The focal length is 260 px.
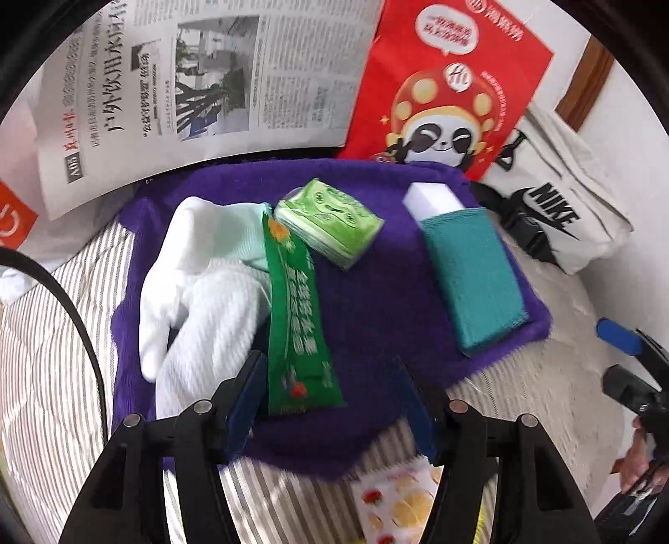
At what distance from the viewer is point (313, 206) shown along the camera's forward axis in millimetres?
191

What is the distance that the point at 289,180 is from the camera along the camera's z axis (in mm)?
213

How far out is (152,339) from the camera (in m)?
0.116

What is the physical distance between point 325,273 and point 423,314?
8.5 cm

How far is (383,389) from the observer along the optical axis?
0.160 metres

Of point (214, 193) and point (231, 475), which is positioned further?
point (214, 193)

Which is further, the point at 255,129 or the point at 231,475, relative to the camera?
the point at 255,129

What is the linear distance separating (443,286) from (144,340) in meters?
0.208

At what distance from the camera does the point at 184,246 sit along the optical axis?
0.115 m

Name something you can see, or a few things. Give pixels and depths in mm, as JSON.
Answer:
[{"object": "white cloth", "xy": [209, 289], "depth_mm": 133}, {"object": "long green wet-wipe pack", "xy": [295, 318], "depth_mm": 153}, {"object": "newspaper", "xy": [201, 92], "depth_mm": 132}, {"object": "white sponge block", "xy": [433, 201], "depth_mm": 227}, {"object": "light green tissue pack", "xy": [330, 226], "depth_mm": 183}, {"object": "teal sponge cloth", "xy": [473, 276], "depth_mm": 185}]

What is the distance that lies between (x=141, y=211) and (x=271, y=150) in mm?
121

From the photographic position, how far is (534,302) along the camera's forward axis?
0.634 feet

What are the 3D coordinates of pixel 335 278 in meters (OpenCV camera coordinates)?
(0.004, -0.009, 0.194)

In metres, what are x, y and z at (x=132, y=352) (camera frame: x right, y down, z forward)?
(-0.110, 0.034, 0.109)

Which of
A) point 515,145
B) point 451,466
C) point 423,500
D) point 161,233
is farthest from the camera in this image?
point 515,145

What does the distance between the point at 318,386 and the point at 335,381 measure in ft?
0.044

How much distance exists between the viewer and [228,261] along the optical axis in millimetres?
147

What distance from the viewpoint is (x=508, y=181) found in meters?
0.280
